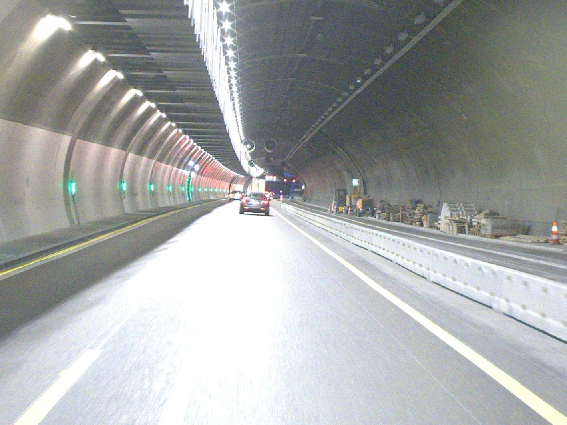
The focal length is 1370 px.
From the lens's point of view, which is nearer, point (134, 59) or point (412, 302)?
point (412, 302)

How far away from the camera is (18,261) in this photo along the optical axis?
25.9m

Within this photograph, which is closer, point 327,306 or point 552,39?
point 327,306

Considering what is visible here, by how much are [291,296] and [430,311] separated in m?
2.81

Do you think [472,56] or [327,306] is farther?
[472,56]

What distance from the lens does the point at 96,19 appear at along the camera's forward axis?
33.8 metres

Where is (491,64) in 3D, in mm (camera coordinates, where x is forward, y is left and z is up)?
(48732, -7384, 5209)

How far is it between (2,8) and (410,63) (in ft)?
121

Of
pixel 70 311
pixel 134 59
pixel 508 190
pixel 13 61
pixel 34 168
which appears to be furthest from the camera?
pixel 508 190

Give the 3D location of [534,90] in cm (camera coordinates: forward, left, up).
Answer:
(4613, -845, 407)

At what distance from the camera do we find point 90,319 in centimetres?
1560

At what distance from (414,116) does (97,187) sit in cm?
2917

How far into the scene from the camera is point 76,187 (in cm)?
4579

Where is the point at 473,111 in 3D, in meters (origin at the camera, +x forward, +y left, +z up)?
(59.62, -8.26, 4.37)

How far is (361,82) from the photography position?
75.0m

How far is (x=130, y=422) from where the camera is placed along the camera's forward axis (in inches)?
345

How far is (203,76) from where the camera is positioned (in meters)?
47.6

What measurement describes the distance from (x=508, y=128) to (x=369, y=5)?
9.42 meters

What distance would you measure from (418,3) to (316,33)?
1180 cm

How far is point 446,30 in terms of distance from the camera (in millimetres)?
47627

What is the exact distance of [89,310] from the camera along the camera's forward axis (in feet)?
55.0

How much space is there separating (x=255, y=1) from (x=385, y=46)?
12358 mm

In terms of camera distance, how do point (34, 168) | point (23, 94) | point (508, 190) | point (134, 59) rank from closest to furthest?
1. point (23, 94)
2. point (34, 168)
3. point (134, 59)
4. point (508, 190)
